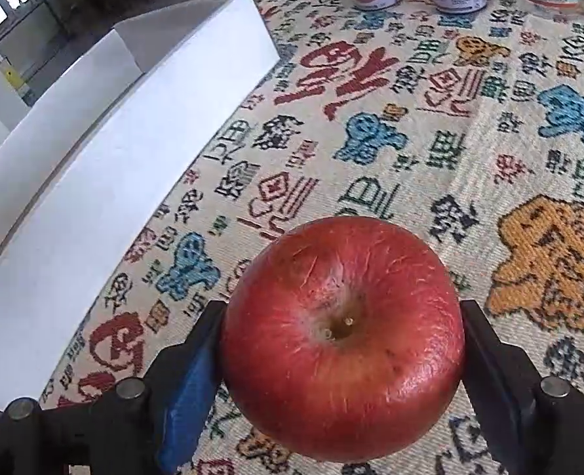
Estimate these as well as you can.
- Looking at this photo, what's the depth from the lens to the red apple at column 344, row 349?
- Approx. 8.7 cm.
